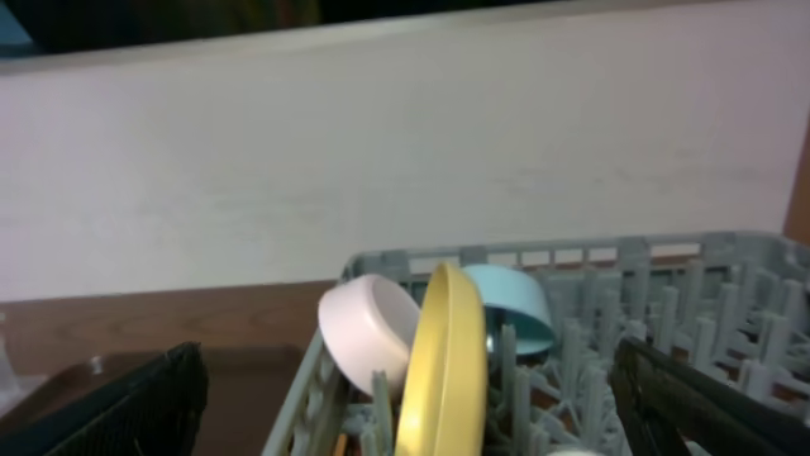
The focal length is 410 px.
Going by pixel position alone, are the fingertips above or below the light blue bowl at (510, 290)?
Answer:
Below.
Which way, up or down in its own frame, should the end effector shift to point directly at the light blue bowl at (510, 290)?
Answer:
Down.
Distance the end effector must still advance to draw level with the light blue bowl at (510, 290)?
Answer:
About 22.8 cm.
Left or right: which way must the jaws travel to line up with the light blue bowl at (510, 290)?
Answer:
Right.
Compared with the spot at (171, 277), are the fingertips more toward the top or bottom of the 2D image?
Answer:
Bottom.
